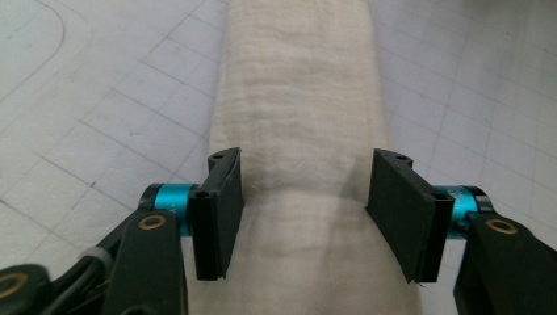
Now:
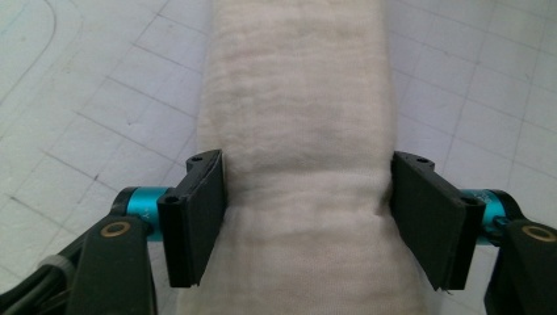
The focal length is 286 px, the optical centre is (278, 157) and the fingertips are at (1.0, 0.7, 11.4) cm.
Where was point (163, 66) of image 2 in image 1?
[169, 84]
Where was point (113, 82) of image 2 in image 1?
[118, 94]
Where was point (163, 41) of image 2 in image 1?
[170, 61]
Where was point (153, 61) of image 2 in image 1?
[159, 78]
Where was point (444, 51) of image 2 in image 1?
[420, 94]
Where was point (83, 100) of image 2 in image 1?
[86, 108]
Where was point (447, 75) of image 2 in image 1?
[423, 114]
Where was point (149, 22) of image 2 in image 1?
[157, 43]
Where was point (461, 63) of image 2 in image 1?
[434, 105]
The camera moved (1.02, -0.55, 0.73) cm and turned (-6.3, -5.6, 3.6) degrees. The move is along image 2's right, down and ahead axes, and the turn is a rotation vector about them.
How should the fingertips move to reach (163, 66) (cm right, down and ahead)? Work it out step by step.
Same point in image 1: (169, 84)
Lens distortion: small
With the camera's turn undone = (169, 84) rotated by (6.3, 5.6, -3.6) degrees = (192, 59)
Parallax in x = 192 - 163 = 29 px
Pixels from centre = 192 - 278 = -86 px
Depth = (focal length × move right - pixels from centre × move ahead) / parallax = (286 × 1.02 - (-86) × 0.73) / 29 = (291.72 - (-62.78)) / 29 = 354.5 / 29 = 12.2 cm
Right of the camera = (x - centre x) × depth / focal length = (163 - 278) × 12.2 / 286 = -4.9 cm
Down from the camera = (y - centre y) × depth / focal length = (66 - 157) × 12.2 / 286 = -3.9 cm
Offset = (right, down, depth) - fingertips = (-4.9, -3.9, 12.2) - (1.0, 0.7, 11.4) = (-5.9, -4.6, 0.8) cm
Between the fingers? no
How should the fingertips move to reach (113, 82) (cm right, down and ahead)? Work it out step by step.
Same point in image 1: (118, 94)
Lens distortion: small
With the camera's turn undone = (118, 94) rotated by (6.3, 5.6, -3.6) degrees = (145, 73)
Parallax in x = 145 - 113 = 32 px
Pixels from centre = 145 - 278 = -133 px
Depth = (focal length × move right - pixels from centre × move ahead) / parallax = (286 × 1.02 - (-133) × 0.73) / 32 = (291.72 - (-97.09)) / 32 = 388.81 / 32 = 12.2 cm
Right of the camera = (x - centre x) × depth / focal length = (113 - 278) × 12.2 / 286 = -7.0 cm
Down from the camera = (y - centre y) × depth / focal length = (82 - 157) × 12.2 / 286 = -3.2 cm
Offset = (right, down, depth) - fingertips = (-7.0, -3.2, 12.2) - (1.0, 0.7, 11.4) = (-8.0, -3.9, 0.8) cm
Between the fingers? no
